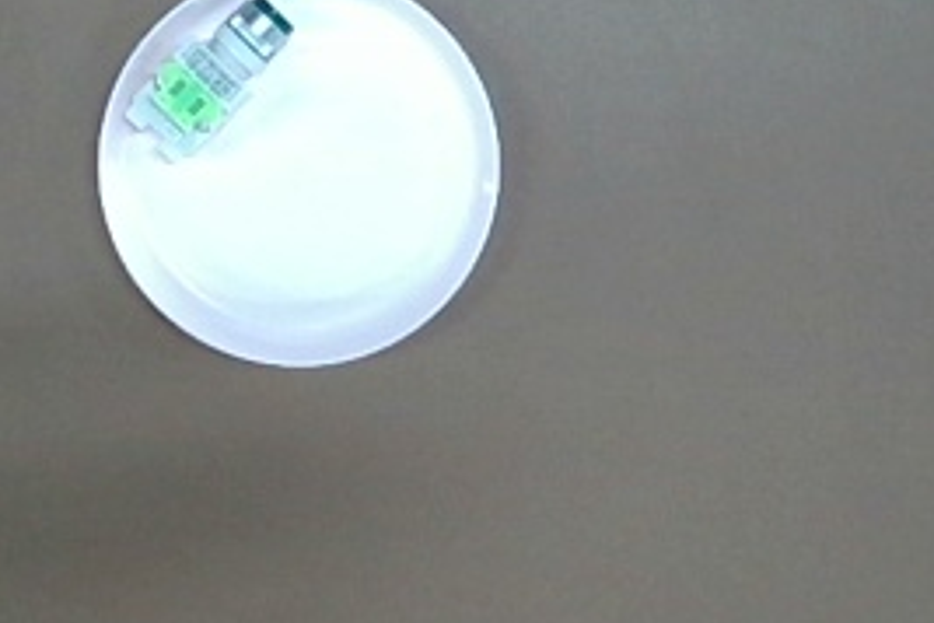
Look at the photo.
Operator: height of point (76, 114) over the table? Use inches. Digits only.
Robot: 0.0
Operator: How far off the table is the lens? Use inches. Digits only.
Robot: 25.2
